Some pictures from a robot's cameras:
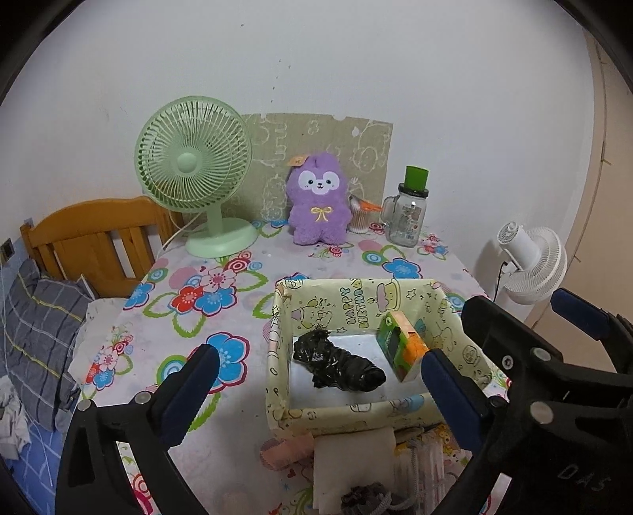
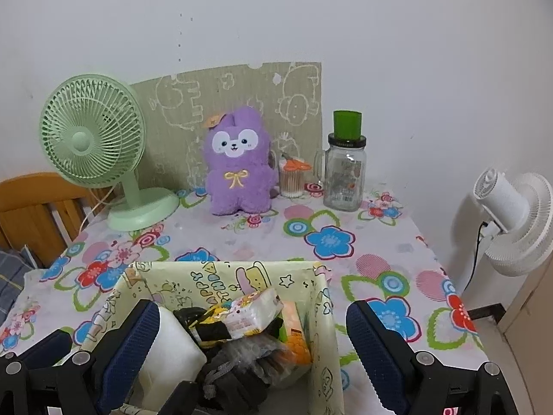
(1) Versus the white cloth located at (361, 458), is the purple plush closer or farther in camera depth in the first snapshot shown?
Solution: Farther
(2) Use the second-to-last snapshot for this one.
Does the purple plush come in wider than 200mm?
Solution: No
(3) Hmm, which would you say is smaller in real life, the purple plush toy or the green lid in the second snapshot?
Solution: The green lid
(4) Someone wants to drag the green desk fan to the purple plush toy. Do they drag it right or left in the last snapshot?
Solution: Right
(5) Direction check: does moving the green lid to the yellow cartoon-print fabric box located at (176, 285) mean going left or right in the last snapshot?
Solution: Left
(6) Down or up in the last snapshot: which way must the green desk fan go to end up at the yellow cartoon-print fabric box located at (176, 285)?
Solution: Down
